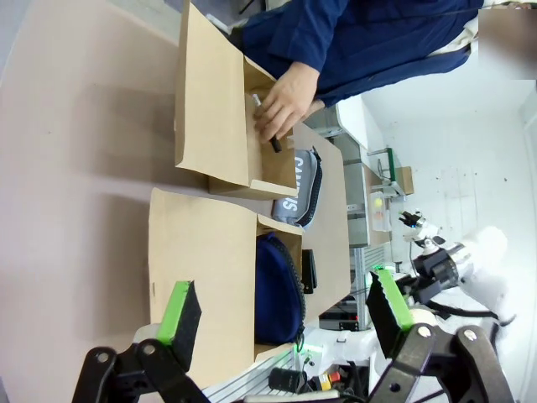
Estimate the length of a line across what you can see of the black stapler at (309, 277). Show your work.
True size ≈ 12.0 cm
Endpoints: (309, 249), (309, 293)
Apparent size = 293 - 249 = 44 px
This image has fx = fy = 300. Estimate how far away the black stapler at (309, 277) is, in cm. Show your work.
Distance = focal length × true size / apparent size = 300 × 12.0 / 44 = 81.8 cm
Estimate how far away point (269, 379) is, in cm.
86.6
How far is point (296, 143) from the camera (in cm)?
85.6
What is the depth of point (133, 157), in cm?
39.0
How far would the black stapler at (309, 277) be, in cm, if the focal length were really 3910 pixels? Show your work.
Distance = focal length × true size / apparent size = 3910 × 12.0 / 44 = 1066.4 cm
